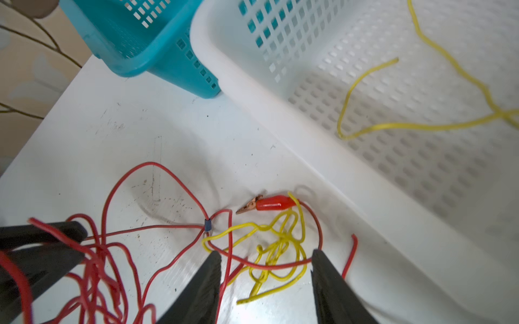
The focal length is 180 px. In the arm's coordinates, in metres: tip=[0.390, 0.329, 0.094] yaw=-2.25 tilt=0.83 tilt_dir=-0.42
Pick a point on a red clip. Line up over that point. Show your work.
Red clip: at (273, 203)
Spot straight below the gripper: (287, 243)
Error right in the image ~ -0.012 m
Error up in the image ~ 0.034 m
Image right, in the arm's axes = (cos(yaw), sin(yaw)) = (cos(-2.25), sin(-2.25)) = (-0.628, -0.778)
Image up, in the arm's axes = (-sin(yaw), cos(yaw)) = (0.778, -0.628)
Move = error right * image right + error up * image up = -0.012 * (-0.628, -0.778) + 0.034 * (0.778, -0.628) = (0.034, -0.012) m
Goal = tip + move = (0.390, 0.329) + (0.034, -0.012) = (0.424, 0.317) m
Distance to move = sqrt(0.034**2 + (-0.012)**2) = 0.036 m
Lined up already (within 0.02 m)? 0.036 >= 0.02, so no
